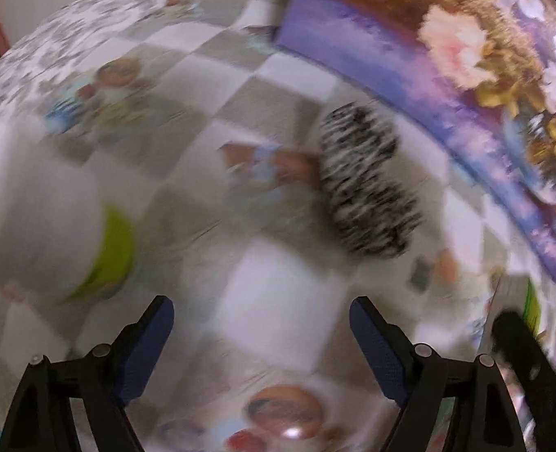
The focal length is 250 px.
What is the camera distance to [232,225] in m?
0.147

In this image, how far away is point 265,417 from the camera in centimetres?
11.7

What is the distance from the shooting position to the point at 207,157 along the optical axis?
15.6cm

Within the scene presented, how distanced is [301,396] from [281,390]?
13 millimetres

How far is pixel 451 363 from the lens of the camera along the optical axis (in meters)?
0.062

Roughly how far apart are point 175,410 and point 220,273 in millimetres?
90

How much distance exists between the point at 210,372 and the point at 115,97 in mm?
217

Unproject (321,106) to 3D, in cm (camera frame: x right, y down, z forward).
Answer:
(3.8, -10.0, 19.1)

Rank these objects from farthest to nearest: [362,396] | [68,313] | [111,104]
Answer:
[111,104] → [362,396] → [68,313]

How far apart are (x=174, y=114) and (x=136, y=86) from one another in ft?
0.182

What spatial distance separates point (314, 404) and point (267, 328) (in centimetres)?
6.0

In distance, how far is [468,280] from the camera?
175 mm

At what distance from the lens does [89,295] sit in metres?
0.085

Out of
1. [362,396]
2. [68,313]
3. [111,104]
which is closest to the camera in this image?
[68,313]

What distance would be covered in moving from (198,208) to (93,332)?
103 millimetres

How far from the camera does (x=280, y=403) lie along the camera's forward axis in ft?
0.399

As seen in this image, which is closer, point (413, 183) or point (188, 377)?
point (188, 377)

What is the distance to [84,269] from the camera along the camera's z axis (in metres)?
0.070

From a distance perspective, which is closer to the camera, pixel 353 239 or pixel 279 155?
pixel 353 239

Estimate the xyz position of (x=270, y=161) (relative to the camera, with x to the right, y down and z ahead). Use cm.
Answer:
(-0.5, -4.3, 16.5)

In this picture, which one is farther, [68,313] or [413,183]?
[413,183]

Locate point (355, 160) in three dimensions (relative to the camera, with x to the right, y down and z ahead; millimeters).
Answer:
(44, -36, 132)

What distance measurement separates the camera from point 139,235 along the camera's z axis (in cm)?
13.3
